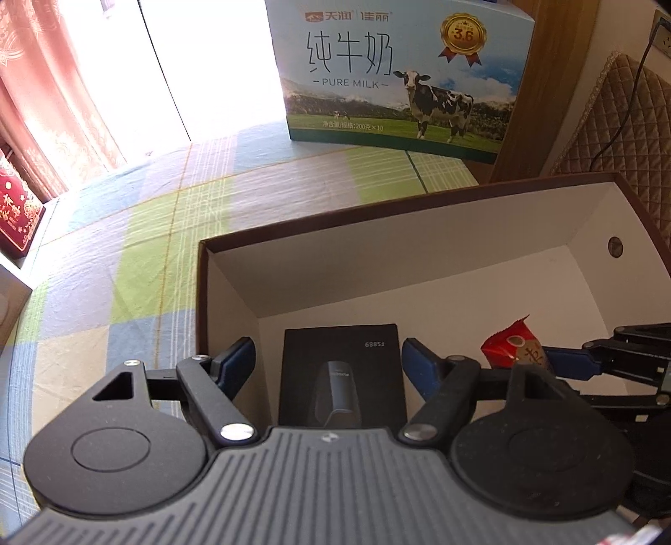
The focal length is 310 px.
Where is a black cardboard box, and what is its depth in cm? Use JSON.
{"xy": [341, 375], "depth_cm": 18.9}
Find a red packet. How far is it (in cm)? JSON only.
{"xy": [513, 345], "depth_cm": 15.6}
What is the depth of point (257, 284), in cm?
21.6
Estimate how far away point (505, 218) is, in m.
0.204
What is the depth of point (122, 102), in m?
0.992
